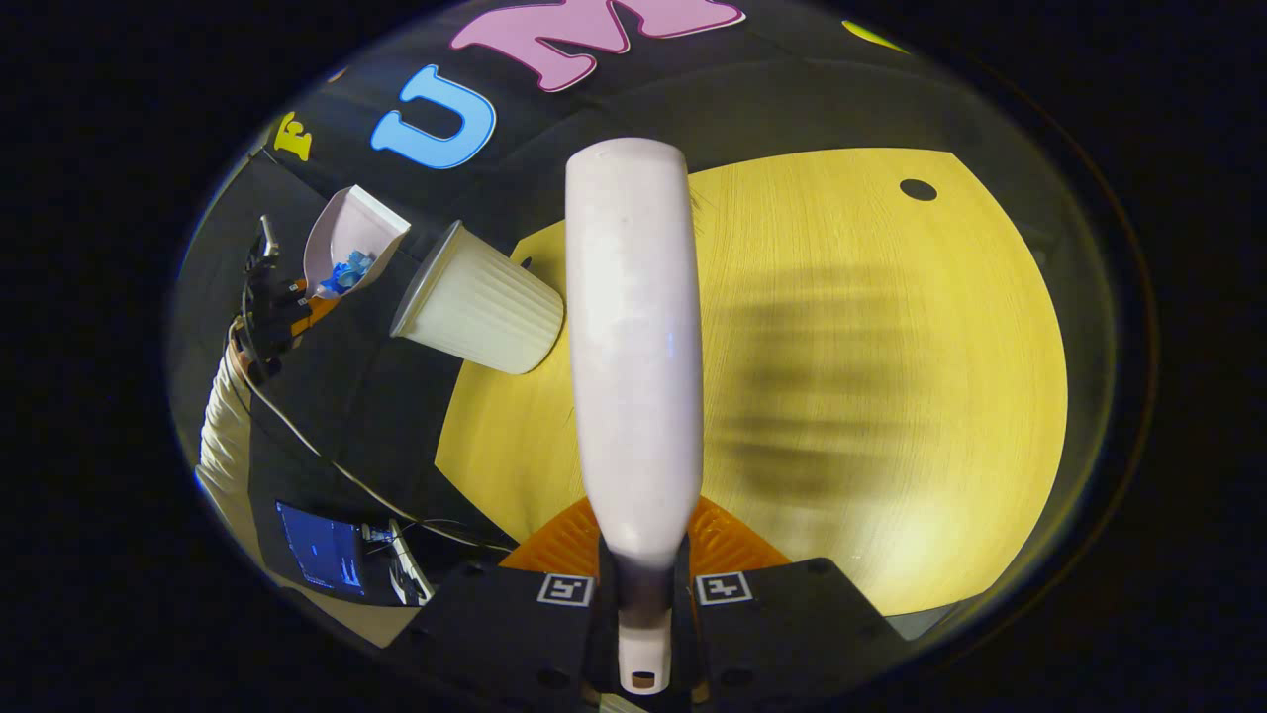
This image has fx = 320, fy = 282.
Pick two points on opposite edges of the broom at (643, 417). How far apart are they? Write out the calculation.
True size ≈ 4.0 cm
Edge pixels: (576, 420), (702, 415)
Apparent size = sqrt((702 - 576)^2 + (420 - 415)^2) = 126 px
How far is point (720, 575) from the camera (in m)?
0.068
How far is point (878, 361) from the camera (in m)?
0.227
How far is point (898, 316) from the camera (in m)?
0.225
